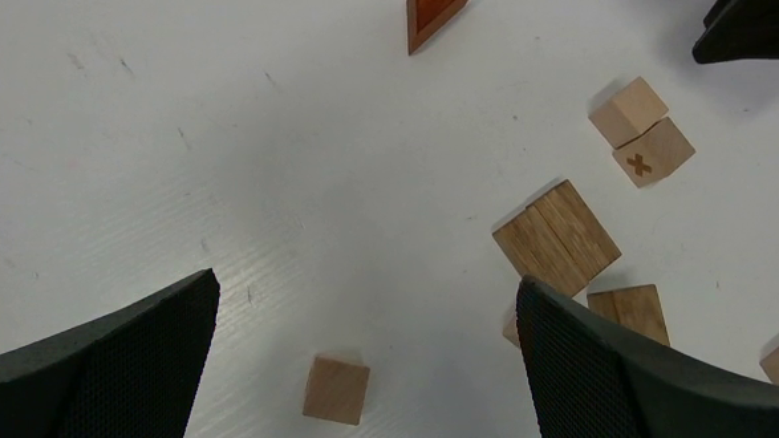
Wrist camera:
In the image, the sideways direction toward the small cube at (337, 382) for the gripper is left.
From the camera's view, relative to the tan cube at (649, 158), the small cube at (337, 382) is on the left.
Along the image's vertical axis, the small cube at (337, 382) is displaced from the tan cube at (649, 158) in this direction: down.
